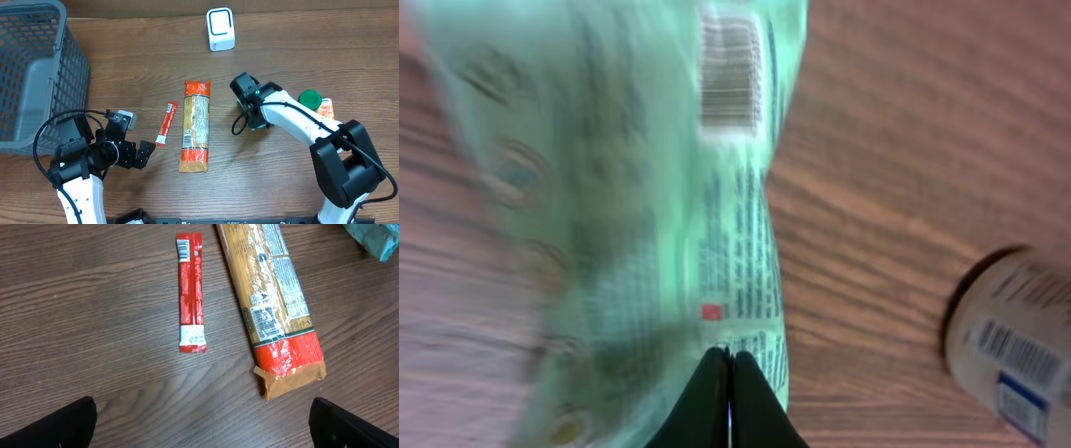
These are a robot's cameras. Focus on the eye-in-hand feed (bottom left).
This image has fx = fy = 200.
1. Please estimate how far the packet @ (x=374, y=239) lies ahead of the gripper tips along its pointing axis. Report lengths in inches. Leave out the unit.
9.6
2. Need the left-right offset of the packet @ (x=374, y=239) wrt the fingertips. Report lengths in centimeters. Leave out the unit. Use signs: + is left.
-24.5
